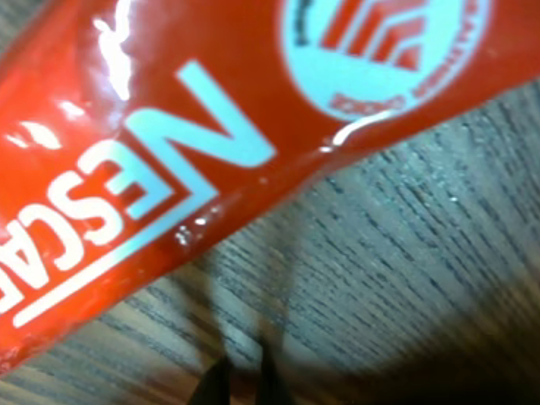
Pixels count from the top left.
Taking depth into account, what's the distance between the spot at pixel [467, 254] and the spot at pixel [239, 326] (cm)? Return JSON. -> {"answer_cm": 3.9}
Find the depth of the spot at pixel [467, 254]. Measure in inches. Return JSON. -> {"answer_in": 2.9}
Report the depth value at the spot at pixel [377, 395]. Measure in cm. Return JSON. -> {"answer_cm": 10.6}
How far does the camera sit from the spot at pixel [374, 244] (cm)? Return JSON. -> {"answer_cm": 7.0}
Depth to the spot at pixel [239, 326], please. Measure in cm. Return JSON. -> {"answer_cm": 8.3}
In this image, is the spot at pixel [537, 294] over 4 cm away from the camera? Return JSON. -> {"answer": true}
